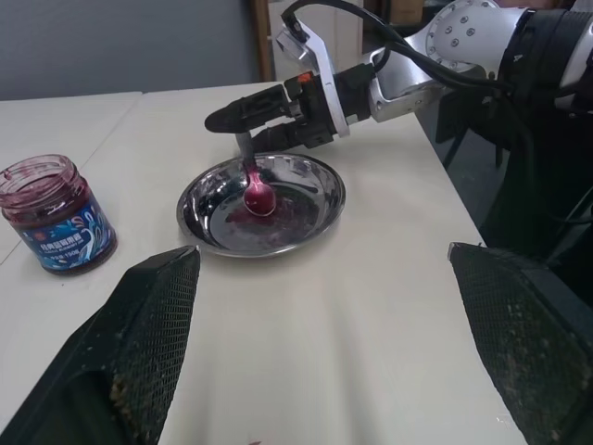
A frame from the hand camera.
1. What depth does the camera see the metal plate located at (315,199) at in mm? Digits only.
318
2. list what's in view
jar, metal plate, spoon, robot arm, table
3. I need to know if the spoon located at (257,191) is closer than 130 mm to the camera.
no
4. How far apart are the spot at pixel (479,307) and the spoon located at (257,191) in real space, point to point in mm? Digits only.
256
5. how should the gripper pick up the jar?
Grip it around the sides and keep it upright, since the top is open.
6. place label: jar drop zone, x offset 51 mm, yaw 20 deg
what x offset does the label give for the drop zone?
The x offset is 51 mm.
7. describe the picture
A robot arm holds a spoon coated in something red over a shiny metal plate on a white table, with an open jar off to the left.
